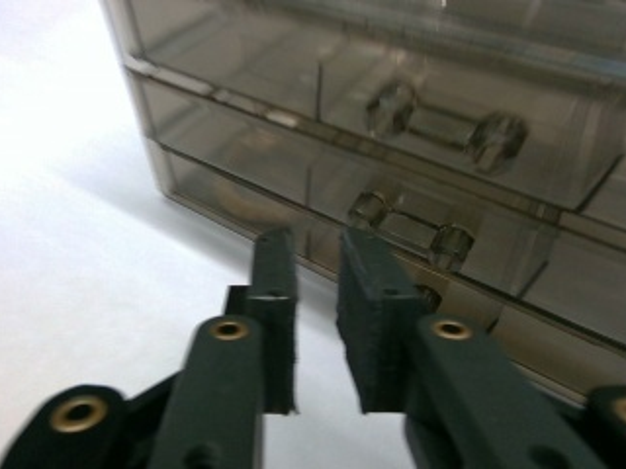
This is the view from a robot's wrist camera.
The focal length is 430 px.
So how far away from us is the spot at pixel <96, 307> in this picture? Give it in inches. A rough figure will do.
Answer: 6 in, roughly.
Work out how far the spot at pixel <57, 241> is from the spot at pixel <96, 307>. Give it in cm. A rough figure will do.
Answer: About 4 cm.
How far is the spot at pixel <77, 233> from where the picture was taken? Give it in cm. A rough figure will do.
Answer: The spot at pixel <77, 233> sits about 19 cm away.
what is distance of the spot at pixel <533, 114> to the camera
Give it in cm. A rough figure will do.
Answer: Maybe 10 cm.
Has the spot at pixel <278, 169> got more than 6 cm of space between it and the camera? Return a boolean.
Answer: true
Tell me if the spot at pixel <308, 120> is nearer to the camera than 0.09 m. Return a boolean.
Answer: false
